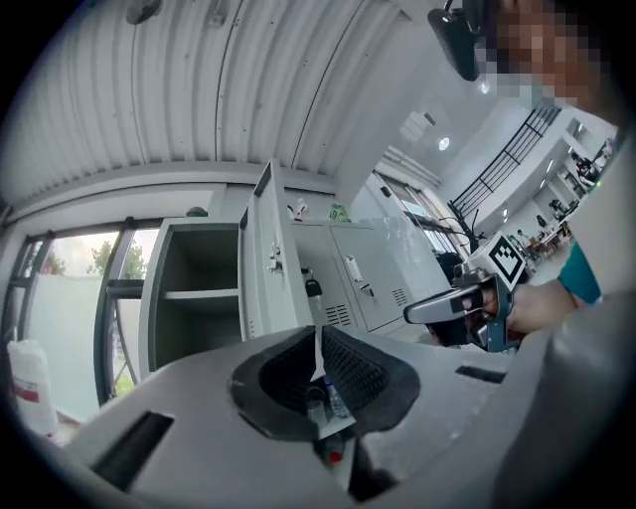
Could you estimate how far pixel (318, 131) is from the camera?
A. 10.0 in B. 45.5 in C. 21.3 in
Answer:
B
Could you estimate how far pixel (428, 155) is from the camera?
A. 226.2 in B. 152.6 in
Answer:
B
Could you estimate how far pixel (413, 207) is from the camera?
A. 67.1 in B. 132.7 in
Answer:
B
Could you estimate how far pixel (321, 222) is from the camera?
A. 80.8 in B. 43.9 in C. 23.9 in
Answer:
C
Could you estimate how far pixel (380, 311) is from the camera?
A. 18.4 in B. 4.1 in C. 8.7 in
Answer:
A
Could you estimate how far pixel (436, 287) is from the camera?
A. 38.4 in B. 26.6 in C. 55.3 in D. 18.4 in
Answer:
B
